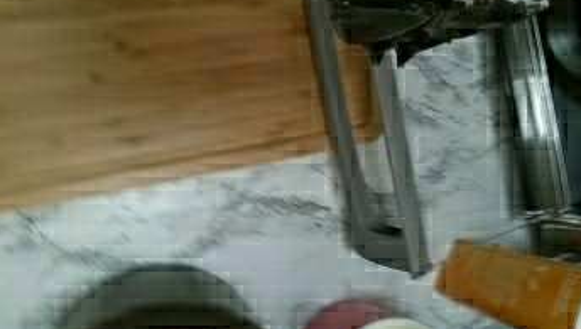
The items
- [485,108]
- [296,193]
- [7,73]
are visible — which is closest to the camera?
[7,73]

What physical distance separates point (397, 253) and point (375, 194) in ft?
0.262

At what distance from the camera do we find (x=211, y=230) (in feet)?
1.403

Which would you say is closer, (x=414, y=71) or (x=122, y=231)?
(x=122, y=231)

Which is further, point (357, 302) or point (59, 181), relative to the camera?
point (357, 302)

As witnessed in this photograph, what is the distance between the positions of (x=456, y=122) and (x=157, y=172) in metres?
0.280

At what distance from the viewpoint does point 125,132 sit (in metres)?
0.392

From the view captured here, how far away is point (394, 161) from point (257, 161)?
0.109m

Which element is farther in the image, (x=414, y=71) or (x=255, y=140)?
(x=414, y=71)

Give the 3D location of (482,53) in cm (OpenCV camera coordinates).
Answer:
(18.5, -10.8, 49.9)

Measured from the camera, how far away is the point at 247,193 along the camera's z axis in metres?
0.436

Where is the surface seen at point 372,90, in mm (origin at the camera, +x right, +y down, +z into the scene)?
(71, -64, 447)

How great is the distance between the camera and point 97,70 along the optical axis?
386mm

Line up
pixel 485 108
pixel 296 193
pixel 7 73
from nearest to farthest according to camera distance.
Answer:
1. pixel 7 73
2. pixel 296 193
3. pixel 485 108

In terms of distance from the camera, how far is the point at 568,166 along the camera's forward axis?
0.482 meters

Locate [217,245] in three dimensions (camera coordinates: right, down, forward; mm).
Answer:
(-60, 66, 429)

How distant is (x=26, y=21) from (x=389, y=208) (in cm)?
32.7

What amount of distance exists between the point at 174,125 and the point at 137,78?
45 millimetres

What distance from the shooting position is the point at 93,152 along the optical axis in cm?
38.6

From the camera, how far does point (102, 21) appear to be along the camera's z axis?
1.266ft

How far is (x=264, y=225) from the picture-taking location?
0.440 metres

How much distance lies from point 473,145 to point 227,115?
24.3cm

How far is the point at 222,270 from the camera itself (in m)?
0.430
